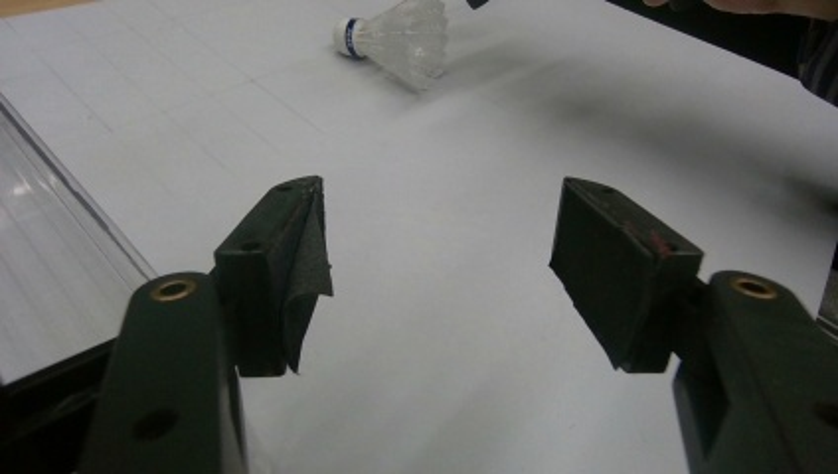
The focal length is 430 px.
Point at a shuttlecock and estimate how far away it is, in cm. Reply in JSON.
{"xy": [400, 38], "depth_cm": 27.4}
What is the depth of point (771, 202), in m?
0.269
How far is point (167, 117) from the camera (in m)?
0.249
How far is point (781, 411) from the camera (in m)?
0.051
